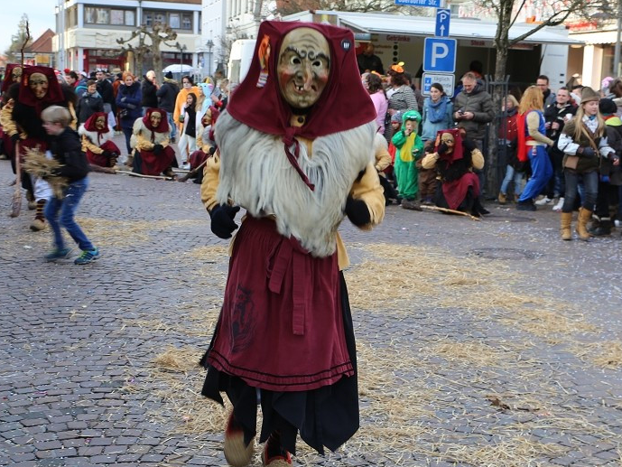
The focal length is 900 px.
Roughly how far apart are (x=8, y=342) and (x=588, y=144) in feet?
24.8

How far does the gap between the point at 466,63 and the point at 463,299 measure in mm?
19246

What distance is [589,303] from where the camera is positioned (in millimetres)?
8152

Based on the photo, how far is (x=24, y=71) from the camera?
1035cm

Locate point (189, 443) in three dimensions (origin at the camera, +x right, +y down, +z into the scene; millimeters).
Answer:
(-637, 1101, 4722)

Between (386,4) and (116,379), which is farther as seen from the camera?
(386,4)

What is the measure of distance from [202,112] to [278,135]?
14.9m

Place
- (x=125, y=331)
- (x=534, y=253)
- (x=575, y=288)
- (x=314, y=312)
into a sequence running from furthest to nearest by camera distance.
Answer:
(x=534, y=253), (x=575, y=288), (x=125, y=331), (x=314, y=312)

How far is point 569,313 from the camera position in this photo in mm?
7713

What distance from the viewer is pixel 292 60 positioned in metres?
3.90

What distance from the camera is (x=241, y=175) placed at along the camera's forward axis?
156 inches

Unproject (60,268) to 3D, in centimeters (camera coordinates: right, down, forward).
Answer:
(-251, 36, 920)

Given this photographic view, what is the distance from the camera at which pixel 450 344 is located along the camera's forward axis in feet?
21.8

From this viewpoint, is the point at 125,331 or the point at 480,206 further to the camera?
the point at 480,206

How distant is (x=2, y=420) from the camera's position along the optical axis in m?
5.02

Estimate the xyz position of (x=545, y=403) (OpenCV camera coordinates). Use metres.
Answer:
(1.43, 1.03, 5.42)

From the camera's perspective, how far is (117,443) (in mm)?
4706

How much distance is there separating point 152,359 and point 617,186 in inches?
320

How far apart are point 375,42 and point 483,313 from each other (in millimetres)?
17659

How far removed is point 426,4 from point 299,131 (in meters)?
12.5

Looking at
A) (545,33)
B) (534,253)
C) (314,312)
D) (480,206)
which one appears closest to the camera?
(314,312)

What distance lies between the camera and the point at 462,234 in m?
12.0

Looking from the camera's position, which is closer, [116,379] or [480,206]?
[116,379]
